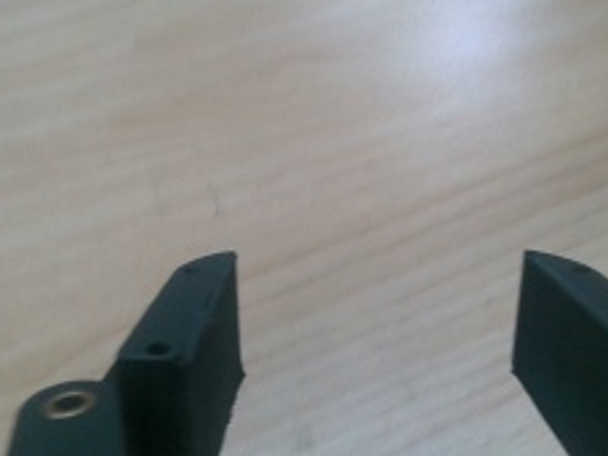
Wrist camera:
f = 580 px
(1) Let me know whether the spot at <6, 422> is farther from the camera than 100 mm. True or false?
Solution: true
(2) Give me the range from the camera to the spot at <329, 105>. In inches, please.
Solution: 10.0 in
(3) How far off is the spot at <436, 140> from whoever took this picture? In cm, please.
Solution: 23.5 cm
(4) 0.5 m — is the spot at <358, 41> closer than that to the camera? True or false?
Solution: true
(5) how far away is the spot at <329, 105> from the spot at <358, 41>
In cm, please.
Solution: 4.7 cm
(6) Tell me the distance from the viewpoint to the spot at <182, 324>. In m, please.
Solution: 0.080 m
